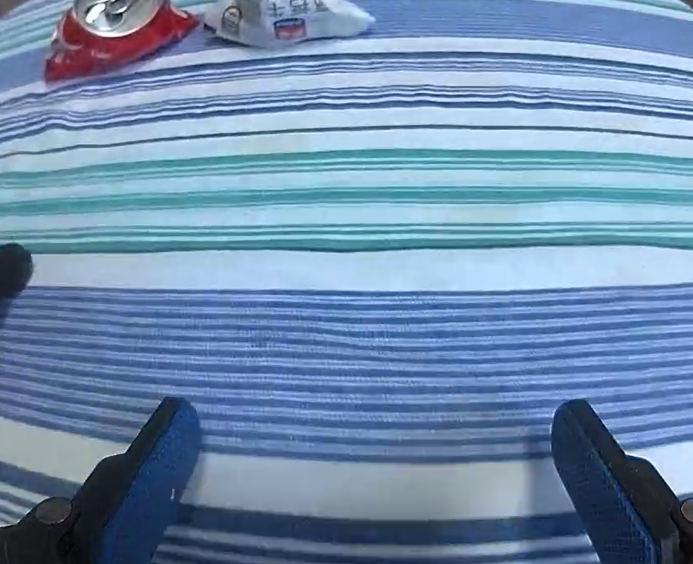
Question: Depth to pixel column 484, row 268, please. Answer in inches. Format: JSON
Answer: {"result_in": 6.0}

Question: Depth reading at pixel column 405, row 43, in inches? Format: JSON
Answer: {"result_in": 9.1}

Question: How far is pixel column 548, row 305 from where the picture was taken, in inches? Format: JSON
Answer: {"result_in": 5.6}

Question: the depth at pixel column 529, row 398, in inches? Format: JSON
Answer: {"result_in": 5.0}

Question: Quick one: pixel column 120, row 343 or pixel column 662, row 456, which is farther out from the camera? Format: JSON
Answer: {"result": "pixel column 120, row 343"}

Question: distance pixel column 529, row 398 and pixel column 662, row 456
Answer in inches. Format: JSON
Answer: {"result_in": 1.7}

